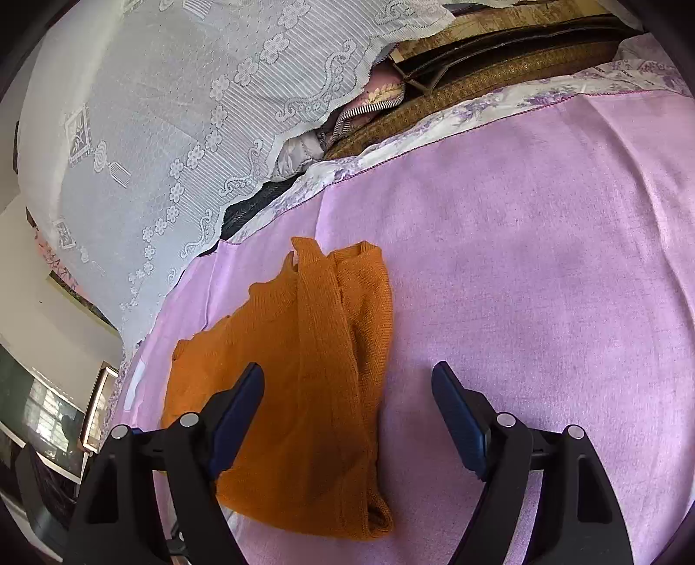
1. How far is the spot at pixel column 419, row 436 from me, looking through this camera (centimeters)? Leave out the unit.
10.5
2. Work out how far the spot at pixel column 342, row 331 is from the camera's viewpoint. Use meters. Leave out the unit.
0.140
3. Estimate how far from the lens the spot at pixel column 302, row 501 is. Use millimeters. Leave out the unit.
103
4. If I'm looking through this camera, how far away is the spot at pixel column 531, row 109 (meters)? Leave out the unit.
0.128
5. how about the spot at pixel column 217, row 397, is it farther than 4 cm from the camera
yes
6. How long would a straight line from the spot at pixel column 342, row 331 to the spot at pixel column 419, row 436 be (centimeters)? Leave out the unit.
6.6
